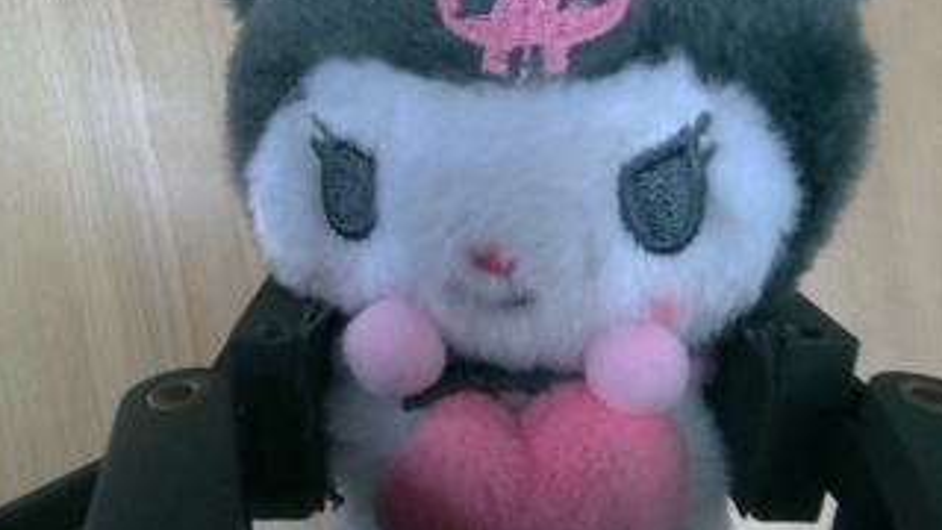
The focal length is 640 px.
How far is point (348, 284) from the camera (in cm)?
7.6
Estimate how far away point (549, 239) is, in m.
0.067
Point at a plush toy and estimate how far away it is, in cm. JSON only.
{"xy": [551, 78], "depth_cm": 6.5}
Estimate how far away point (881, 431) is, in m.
0.064
